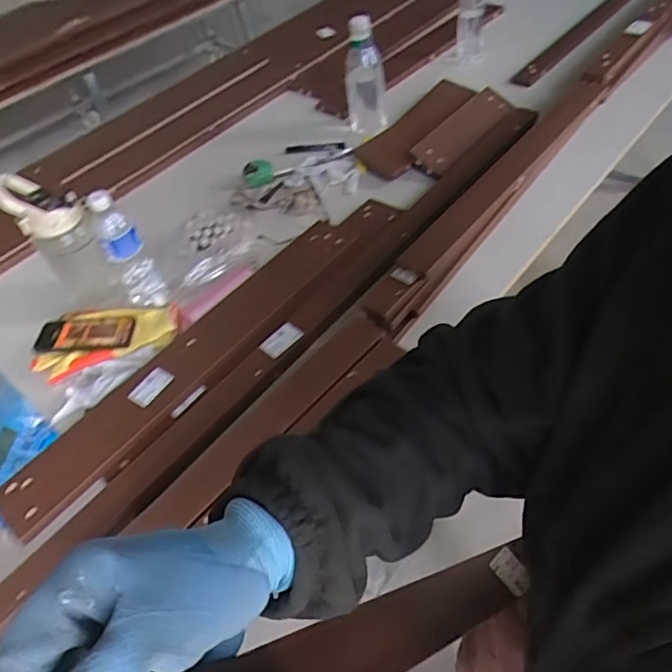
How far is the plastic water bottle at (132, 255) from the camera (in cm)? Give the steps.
Edge pixels: (94, 191), (155, 307)
True span ≈ 22.9 cm
Apparent span = √((155 - 94)² + (307 - 191)²) = 131 px
Focal length ≈ 540 px
Depth = focal length · true span / apparent span = 540 · 22.9 / 131 = 94.4 cm
